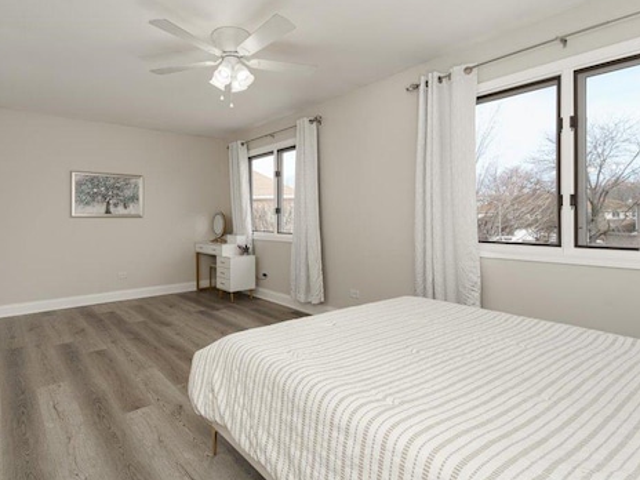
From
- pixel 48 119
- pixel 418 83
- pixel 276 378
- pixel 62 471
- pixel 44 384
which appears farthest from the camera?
pixel 48 119

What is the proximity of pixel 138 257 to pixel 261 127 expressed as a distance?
103 inches

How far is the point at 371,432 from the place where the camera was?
1.04 m

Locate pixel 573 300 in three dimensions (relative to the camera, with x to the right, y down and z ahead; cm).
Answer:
(166, 39, 253)

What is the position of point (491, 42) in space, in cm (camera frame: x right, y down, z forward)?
(131, -154, 282)

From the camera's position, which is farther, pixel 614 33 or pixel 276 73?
pixel 276 73

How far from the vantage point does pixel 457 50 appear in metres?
2.98

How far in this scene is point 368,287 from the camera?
12.5 ft

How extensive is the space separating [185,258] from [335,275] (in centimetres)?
276

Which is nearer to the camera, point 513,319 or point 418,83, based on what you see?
point 513,319

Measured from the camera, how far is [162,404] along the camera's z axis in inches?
88.5

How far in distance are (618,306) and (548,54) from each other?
5.65 ft

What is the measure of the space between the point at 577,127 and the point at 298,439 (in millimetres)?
2615

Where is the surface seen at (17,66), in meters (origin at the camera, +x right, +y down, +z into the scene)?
(-2.67, -1.52, 2.88)

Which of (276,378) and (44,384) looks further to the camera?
(44,384)

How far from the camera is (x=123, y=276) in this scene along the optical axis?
4.98 meters

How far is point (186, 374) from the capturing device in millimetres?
2702

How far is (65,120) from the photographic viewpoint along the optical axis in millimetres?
4377

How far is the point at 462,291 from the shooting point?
2.95 meters

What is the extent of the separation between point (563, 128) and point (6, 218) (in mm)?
5654

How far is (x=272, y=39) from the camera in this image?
2143 millimetres

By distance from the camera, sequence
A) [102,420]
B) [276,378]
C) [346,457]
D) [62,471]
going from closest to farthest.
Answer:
1. [346,457]
2. [276,378]
3. [62,471]
4. [102,420]

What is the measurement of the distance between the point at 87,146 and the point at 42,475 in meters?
4.21
